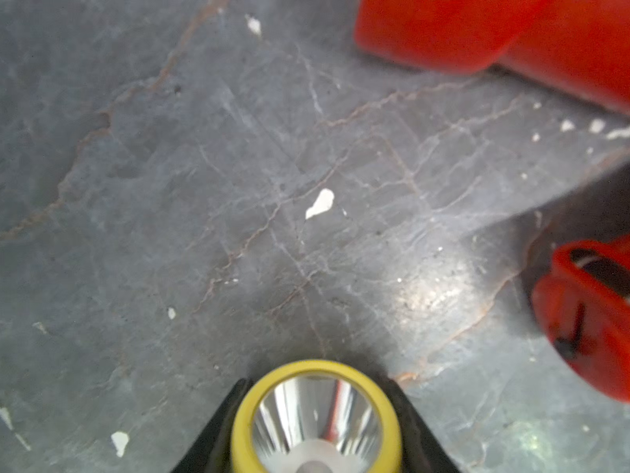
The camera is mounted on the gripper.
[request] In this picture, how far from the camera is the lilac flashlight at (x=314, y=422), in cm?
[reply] I'd estimate 8.1 cm.
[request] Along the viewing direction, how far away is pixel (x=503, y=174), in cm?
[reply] About 8.4 cm from the camera.
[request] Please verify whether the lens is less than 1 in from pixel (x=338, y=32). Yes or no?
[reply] no
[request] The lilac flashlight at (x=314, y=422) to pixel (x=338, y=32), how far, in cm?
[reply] Somewhere around 11.2 cm.
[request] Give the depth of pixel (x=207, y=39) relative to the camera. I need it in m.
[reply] Around 0.082 m.
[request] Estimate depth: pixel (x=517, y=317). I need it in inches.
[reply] Somewhere near 3.5 in.
